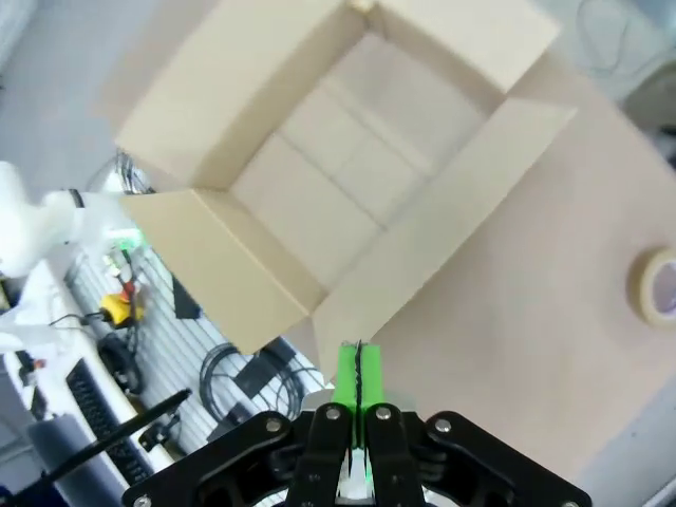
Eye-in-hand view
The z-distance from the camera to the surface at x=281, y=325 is 41.1 centimeters.
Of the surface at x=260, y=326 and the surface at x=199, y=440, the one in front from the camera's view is the surface at x=260, y=326.
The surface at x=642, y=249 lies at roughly 41.8 centimeters from the camera.
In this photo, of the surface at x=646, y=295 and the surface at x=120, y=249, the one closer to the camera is the surface at x=646, y=295.
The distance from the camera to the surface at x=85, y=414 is 84.0 centimeters.
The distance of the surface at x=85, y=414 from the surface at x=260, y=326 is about 85.2 centimeters.
